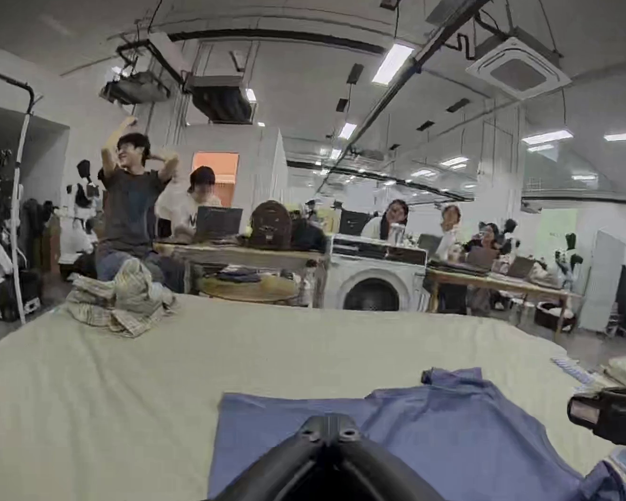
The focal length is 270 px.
Kindly provide the distance between point (436, 414) and point (295, 303). (in centimetres) Just the number.

133.9

Estimate how far from the lens point (500, 326) is. (in centimetres) Just the number.

105.3

is there a blue cloth here

Yes.

